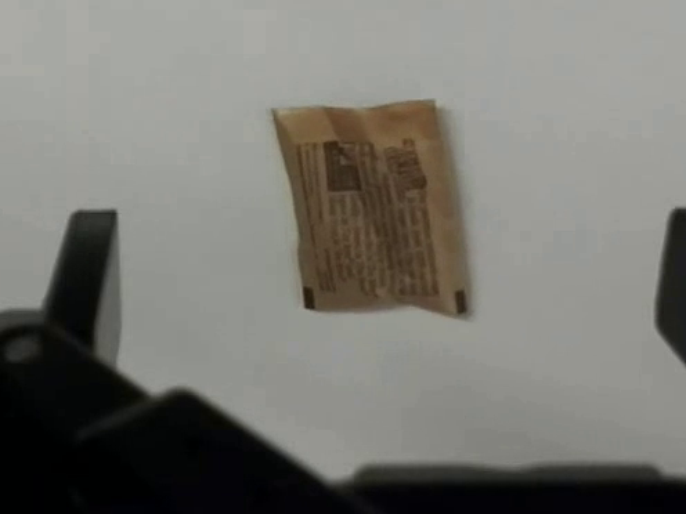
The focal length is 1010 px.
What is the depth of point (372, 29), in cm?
27.0
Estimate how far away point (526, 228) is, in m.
0.27
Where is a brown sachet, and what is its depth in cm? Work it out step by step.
Location: (368, 159)
Edges: (358, 109), (386, 306)
Size in the image = sqrt((386 - 358)**2 + (306 - 109)**2) = 199 px
True size ~ 5.8 cm
Distance from the camera = focal length * true size / size in the image = 1010 * 5.8 / 199 = 29.4 cm
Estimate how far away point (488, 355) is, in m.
0.28
